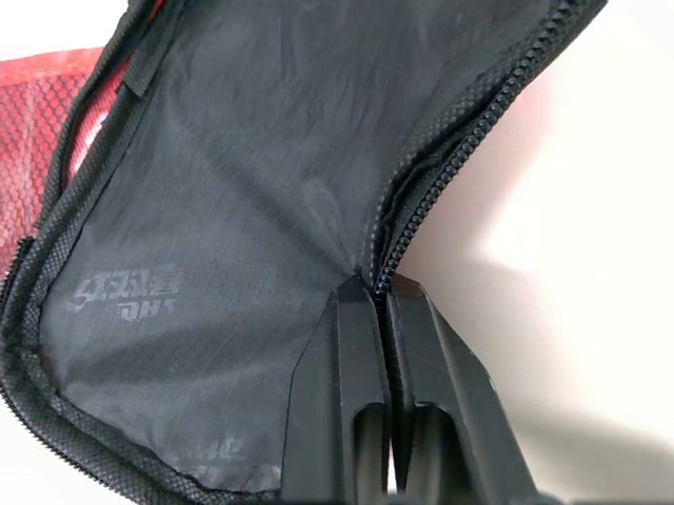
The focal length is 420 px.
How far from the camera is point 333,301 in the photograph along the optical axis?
7.8 centimetres

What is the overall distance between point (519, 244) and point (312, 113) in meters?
0.07

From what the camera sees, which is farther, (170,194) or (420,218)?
(170,194)

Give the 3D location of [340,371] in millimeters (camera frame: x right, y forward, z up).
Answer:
(1, 63, -18)

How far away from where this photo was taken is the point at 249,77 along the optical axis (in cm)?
12.8

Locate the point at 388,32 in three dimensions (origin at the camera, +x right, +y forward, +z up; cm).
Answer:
(1.5, 11.0, 5.9)

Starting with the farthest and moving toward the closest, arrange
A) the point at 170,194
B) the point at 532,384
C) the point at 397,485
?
the point at 170,194 → the point at 532,384 → the point at 397,485

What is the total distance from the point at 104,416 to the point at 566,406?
122 millimetres

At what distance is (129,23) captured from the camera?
13.6cm

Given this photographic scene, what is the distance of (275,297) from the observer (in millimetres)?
109

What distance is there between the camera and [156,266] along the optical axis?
0.400ft

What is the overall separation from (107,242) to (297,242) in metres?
0.07

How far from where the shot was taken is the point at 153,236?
0.13 meters

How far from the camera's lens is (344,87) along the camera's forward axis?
114 mm

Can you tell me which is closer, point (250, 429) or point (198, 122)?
point (250, 429)

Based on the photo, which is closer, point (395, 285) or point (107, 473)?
point (395, 285)

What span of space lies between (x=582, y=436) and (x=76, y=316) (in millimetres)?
144

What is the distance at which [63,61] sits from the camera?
0.16m

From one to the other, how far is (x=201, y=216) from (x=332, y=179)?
0.136 feet

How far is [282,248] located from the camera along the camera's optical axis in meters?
0.11

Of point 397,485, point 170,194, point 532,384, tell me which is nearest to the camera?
point 397,485

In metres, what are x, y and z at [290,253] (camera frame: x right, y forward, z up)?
(-0.011, 0.111, 0.000)
